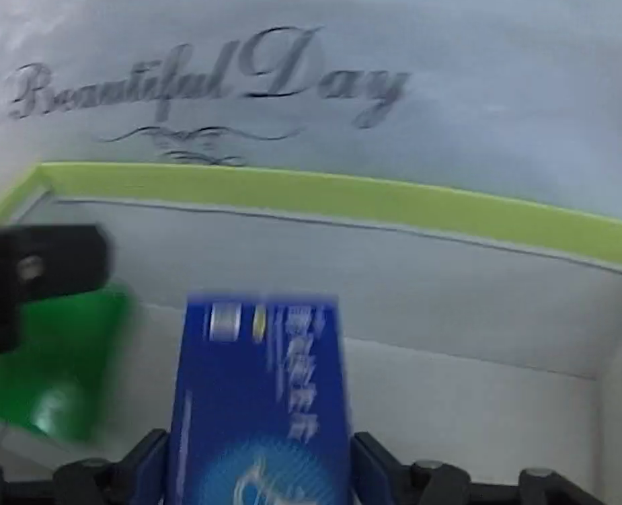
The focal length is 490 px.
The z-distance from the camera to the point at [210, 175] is 19.2 cm.
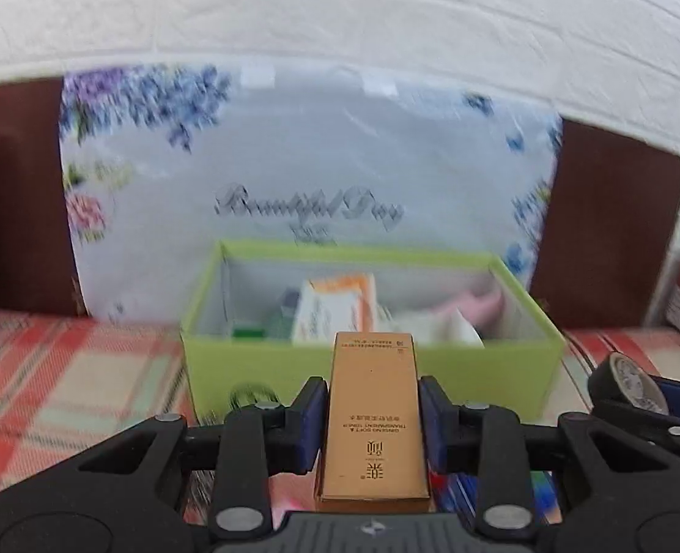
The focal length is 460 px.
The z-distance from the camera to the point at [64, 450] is 27.8 cm.
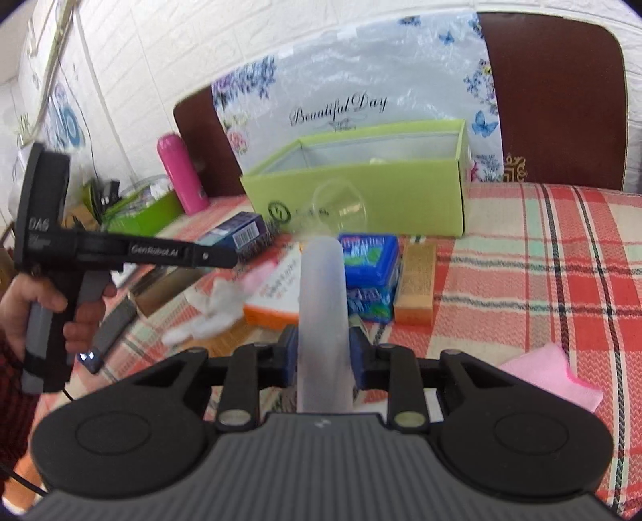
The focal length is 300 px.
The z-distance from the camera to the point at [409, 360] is 8.5 cm.
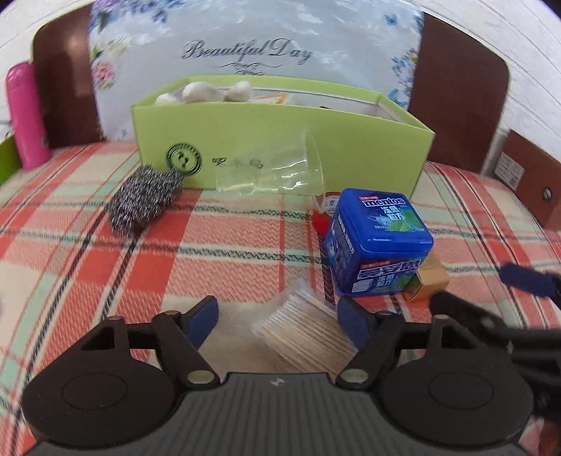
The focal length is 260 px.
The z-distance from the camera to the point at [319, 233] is 21.5 cm.
